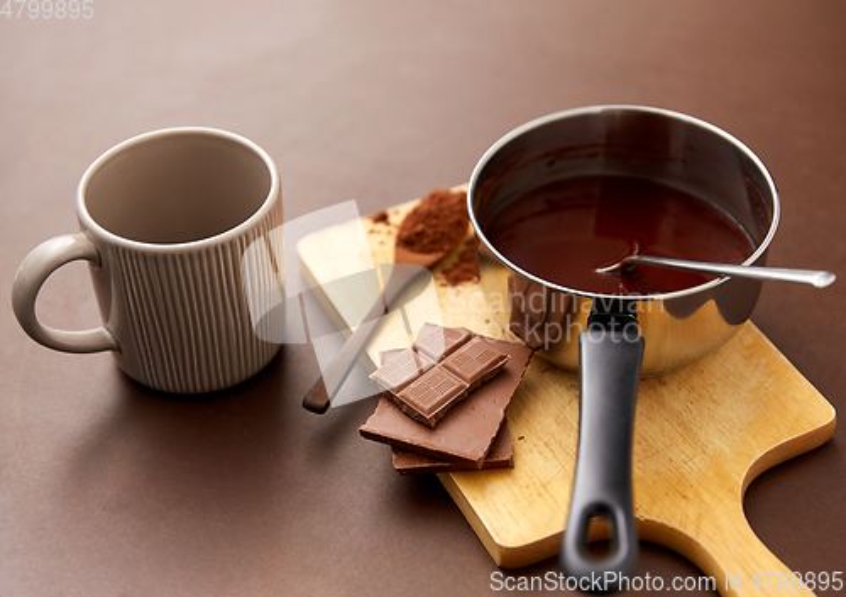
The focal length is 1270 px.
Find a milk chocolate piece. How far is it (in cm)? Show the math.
Position in the image: (461, 418)
Edge pixels: (368, 438), (525, 371)
Size in the image = sqrt((525 - 368)**2 + (438 - 371)**2) = 171 px
Physical size ~ 8.0 cm
Distance = focal length * physical size / size in the image = 1270 * 8.0 / 171 = 59.4 cm
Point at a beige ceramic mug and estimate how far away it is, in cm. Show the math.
Position in the image: (168, 257)
Edge pixels: (131, 376), (208, 129)
Size in the image = sqrt((208 - 131)**2 + (376 - 129)**2) = 259 px
Physical size ~ 12.6 cm
Distance = focal length * physical size / size in the image = 1270 * 12.6 / 259 = 61.8 cm
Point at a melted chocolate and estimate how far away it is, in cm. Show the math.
Position in the image: (611, 234)
Edge pixels: (486, 230), (753, 244)
Size in the image = sqrt((753 - 486)**2 + (244 - 230)**2) = 267 px
Physical size ~ 14.1 cm
Distance = focal length * physical size / size in the image = 1270 * 14.1 / 267 = 67.1 cm
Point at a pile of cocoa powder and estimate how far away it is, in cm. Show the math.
Position in the image: (440, 232)
Edge pixels: (423, 198), (466, 281)
Size in the image = sqrt((466 - 423)**2 + (281 - 198)**2) = 93 px
Physical size ~ 5.2 cm
Distance = focal length * physical size / size in the image = 1270 * 5.2 / 93 = 71.0 cm
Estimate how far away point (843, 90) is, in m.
0.861
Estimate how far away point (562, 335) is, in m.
0.602
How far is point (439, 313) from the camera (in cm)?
67.7
